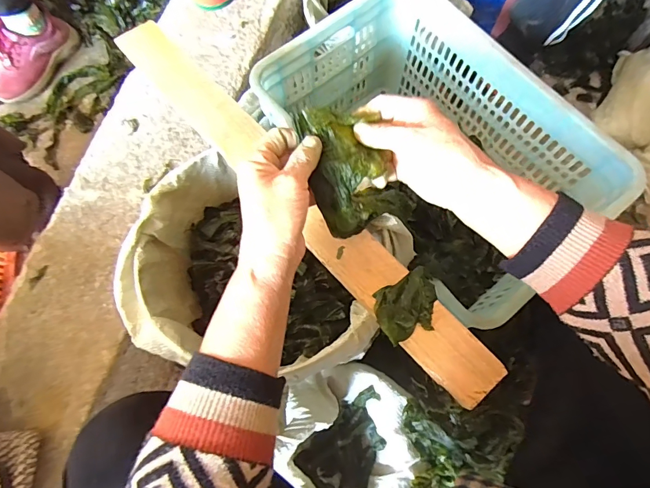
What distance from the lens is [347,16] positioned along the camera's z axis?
2.084 feet

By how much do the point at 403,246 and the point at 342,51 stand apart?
405 millimetres

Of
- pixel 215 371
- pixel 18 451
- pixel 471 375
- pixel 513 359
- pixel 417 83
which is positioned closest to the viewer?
pixel 215 371

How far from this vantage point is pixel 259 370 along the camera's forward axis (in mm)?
276

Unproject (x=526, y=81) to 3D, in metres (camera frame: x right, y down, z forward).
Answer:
(0.298, -0.241, 0.588)

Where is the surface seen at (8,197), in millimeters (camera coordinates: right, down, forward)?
(-499, -73, 626)

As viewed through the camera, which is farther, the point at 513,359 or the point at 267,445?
the point at 513,359

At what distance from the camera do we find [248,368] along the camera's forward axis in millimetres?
269

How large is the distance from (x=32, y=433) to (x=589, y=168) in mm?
840

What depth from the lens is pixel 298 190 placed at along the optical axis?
0.296 m

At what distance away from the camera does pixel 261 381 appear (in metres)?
0.276

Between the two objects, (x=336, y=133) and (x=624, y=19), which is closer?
(x=336, y=133)

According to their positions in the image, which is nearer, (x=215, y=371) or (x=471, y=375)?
(x=215, y=371)

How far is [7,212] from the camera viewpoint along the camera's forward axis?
621 mm

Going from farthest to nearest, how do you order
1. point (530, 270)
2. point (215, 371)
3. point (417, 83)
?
point (417, 83), point (530, 270), point (215, 371)

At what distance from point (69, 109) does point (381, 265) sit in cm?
83.3

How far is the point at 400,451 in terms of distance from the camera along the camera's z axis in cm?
57.6

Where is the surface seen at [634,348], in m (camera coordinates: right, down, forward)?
(0.215, 0.072, 0.275)

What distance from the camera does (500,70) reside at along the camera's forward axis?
2.019ft

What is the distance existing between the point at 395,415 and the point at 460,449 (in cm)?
9.6

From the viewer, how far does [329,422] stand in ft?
1.810

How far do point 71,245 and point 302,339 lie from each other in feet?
1.210

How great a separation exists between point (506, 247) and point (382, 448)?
0.406 metres
